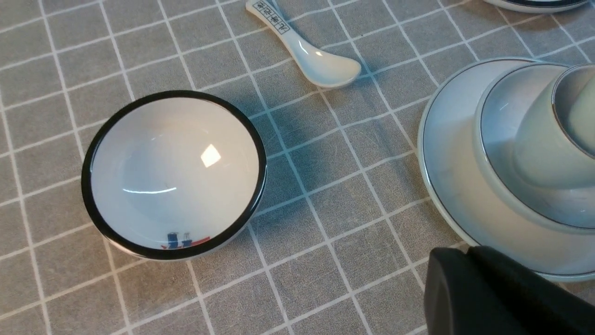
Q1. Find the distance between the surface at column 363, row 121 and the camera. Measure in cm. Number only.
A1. 35.3

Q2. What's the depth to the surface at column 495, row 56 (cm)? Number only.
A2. 38.5

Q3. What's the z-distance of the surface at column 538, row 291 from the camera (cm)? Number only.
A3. 8.9

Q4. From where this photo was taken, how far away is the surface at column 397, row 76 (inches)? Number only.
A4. 14.6

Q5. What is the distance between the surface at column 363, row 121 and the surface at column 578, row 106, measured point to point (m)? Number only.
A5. 0.150

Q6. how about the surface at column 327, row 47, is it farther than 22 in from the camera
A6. no

